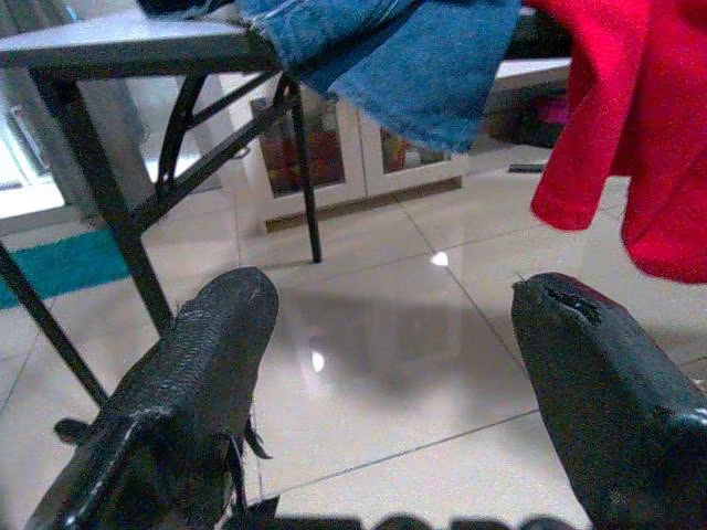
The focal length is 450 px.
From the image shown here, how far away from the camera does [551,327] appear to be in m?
0.085

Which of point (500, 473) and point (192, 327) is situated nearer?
point (192, 327)

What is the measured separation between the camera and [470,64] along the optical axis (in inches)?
10.96

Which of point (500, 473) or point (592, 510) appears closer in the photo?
point (592, 510)

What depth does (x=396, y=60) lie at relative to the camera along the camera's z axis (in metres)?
0.281

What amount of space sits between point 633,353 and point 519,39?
0.850ft

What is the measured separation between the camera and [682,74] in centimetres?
23.9

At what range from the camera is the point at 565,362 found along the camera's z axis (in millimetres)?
81

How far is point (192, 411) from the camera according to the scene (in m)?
0.062

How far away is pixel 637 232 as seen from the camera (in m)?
0.292

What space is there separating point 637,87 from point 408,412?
76.1 centimetres

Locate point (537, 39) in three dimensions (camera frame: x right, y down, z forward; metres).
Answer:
(0.106, -0.136, 0.266)

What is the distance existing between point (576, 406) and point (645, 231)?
0.265m

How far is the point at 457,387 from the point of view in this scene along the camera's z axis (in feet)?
3.066

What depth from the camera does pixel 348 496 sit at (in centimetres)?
78.0

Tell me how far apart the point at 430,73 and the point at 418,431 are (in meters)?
0.733

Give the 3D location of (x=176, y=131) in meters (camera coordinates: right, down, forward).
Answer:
(-0.244, -0.180, 0.596)

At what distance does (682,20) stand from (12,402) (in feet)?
4.478

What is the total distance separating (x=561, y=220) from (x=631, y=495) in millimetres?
259

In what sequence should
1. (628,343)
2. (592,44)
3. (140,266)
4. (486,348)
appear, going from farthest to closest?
(486,348) > (140,266) > (592,44) > (628,343)

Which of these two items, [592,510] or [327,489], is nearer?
[592,510]

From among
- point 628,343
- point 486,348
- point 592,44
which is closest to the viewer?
point 628,343

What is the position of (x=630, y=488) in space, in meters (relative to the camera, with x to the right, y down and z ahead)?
(0.039, 0.032, 0.064)
